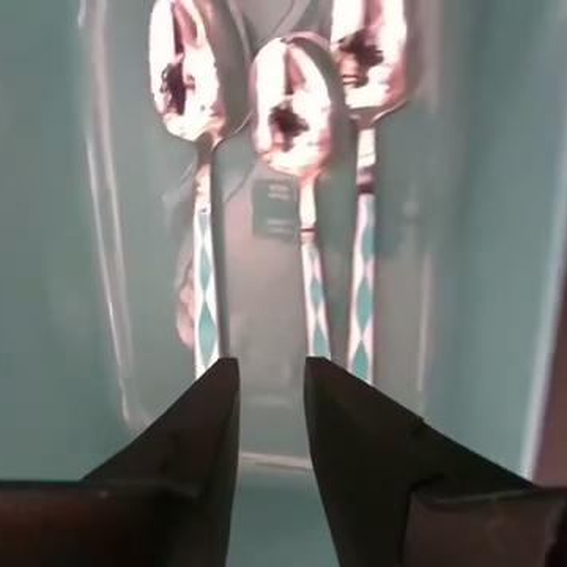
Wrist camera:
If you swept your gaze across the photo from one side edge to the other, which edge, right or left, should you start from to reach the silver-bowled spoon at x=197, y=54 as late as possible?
Right
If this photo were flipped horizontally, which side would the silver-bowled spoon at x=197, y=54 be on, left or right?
Right
